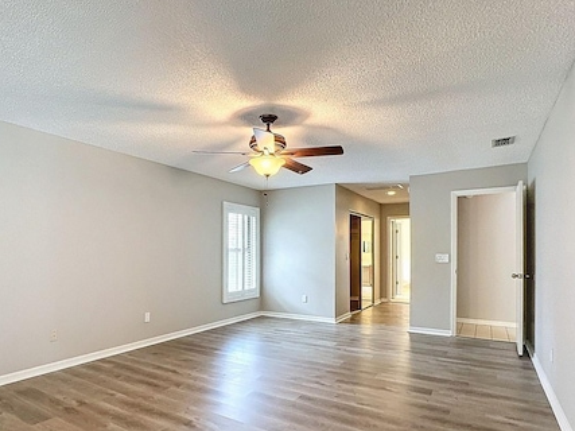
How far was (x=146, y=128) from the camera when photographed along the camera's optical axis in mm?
3692

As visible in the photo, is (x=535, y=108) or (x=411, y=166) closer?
(x=535, y=108)

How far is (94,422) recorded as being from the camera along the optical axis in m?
2.47

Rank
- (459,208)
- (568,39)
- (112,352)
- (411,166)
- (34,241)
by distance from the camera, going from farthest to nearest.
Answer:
(459,208)
(411,166)
(112,352)
(34,241)
(568,39)

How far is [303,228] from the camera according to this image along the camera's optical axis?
6.90m

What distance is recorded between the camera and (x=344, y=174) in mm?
5986

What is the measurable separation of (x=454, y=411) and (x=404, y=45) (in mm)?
2634

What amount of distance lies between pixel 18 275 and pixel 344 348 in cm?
382

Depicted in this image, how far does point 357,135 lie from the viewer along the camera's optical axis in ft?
13.3

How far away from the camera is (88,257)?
4.04 metres

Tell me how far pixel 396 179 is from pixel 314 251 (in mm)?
1829

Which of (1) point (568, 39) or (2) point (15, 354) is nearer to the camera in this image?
(1) point (568, 39)

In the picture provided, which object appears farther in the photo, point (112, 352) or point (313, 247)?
point (313, 247)

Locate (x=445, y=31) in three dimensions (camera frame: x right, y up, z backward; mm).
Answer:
(860, 1004, -2270)

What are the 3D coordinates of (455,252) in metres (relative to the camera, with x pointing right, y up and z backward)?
(2.44, -0.58, -5.65)

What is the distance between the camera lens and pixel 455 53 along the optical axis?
2500 mm

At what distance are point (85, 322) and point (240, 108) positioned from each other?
2.93 m

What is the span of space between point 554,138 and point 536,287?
64.4 inches

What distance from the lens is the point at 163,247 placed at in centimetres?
507

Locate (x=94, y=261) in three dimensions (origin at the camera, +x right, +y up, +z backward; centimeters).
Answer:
(-226, -55, -411)

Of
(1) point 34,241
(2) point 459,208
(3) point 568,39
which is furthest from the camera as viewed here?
(2) point 459,208

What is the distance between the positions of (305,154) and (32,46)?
2.19 meters

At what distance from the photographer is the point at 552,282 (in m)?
3.17
